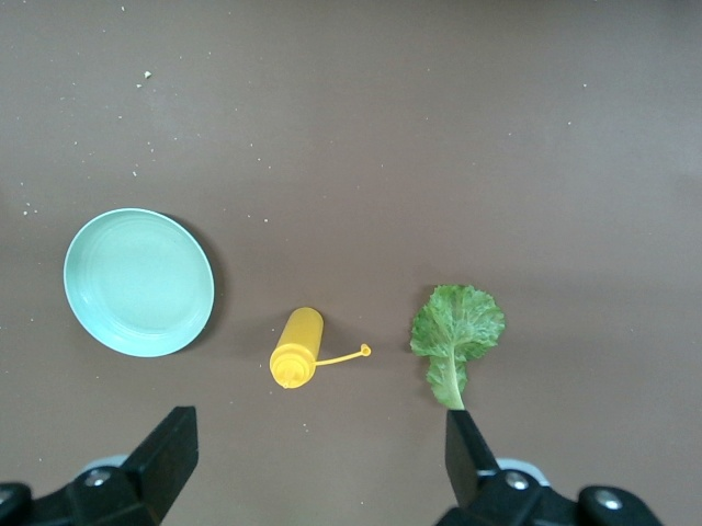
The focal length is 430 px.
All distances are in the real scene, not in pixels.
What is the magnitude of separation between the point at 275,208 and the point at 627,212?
1.465 ft

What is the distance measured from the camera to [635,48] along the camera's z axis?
1.628 feet

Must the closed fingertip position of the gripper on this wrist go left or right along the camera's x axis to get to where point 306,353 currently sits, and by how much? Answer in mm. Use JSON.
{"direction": "left", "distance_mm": 38}

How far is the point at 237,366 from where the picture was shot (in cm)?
59.0

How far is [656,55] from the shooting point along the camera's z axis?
1.630ft

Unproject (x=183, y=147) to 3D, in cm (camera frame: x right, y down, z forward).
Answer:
(-21.5, -14.9, 53.5)

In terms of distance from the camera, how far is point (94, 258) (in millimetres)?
558

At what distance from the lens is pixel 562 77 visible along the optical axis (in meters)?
0.505

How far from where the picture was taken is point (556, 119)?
1.686 ft

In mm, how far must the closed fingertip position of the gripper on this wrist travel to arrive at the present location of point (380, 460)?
501

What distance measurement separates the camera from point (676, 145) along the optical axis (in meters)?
0.514

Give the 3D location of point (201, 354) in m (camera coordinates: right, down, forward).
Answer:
(-0.212, 0.125, 0.589)

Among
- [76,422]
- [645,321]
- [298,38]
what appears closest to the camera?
[298,38]

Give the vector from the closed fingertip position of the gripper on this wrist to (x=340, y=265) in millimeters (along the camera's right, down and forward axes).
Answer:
(-6, -59, 393)

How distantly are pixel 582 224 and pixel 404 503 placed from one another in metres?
0.467

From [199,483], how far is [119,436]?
13.7 cm

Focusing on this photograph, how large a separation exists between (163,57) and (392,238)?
0.359m

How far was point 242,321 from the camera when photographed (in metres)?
0.577

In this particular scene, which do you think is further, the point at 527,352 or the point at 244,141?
the point at 527,352

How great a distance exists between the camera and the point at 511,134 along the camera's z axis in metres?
0.519

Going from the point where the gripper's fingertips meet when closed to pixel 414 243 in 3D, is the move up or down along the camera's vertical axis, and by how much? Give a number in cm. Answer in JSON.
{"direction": "up", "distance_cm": 8.7}

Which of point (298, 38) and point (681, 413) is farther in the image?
point (681, 413)

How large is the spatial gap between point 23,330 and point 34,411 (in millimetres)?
125

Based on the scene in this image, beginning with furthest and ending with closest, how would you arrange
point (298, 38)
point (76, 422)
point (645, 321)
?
point (76, 422), point (645, 321), point (298, 38)

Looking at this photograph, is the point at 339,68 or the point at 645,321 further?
the point at 645,321

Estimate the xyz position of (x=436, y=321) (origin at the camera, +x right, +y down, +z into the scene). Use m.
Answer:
(0.109, 0.075, 0.561)

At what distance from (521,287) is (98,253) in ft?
1.836
